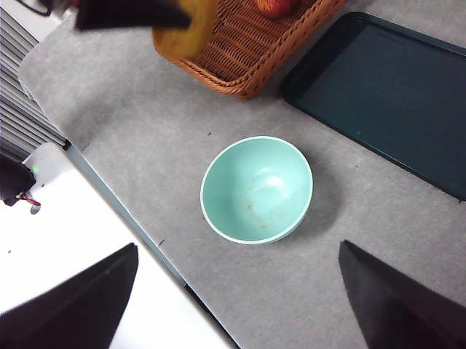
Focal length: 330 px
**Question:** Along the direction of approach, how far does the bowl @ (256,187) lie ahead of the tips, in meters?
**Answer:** Along the tool axis, the bowl @ (256,187) sits beyond the tool tip by 0.258 meters.

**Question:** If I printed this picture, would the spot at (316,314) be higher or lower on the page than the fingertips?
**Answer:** The spot at (316,314) is lower in the picture.

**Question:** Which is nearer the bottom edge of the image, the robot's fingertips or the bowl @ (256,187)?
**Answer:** The robot's fingertips are nearer the bottom of the image than the bowl @ (256,187).

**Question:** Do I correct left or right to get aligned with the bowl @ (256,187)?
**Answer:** With the gripper as reference, the bowl @ (256,187) sits to the right.

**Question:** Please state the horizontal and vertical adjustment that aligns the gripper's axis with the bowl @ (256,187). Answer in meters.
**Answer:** The alignment correction needed for the bowl @ (256,187) in the end effector's frame is 0.021 meters to the right and 0.086 meters down.

